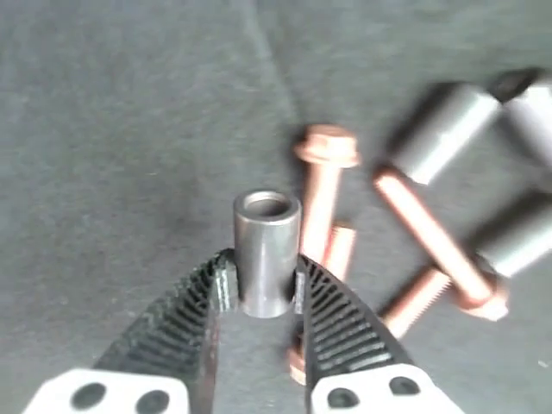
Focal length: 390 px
- The grey sleeve at (266, 231) — how wide is it in reality (cm)?
= 1.9
- ok so the grey sleeve at (266, 231) and the black table at (130, 113), which one is further away from the camera in this shot
= black table
- Can you estimate how long the grey sleeve at (266, 231) is (cm)?
= 4.1
- dist the grey sleeve at (266, 231) to the black table at (130, 113) (cm)?
= 7.8
